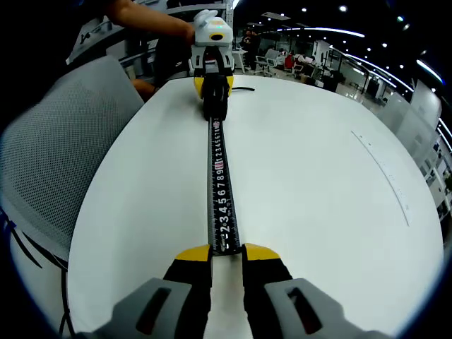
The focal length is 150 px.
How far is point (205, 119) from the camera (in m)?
0.272
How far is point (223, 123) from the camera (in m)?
0.262
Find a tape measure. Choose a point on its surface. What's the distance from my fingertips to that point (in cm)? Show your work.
Where the fingertips would meet: at (233, 242), depth ≈ 12.5 cm
Tape measure: at (223, 231), depth ≈ 12.3 cm
Ahead = object depth - fingertip depth = 12.3 - 12.5 = -0.2 cm
Right of the fingertips ≈ -0.9 cm
Down from the fingertips ≈ -1.2 cm
Straight-line distance = √(ahead² + right² + down²) = √((-0.2)² + (-0.9)² + (-1.2)²) = 1.5 cm
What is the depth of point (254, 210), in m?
0.154
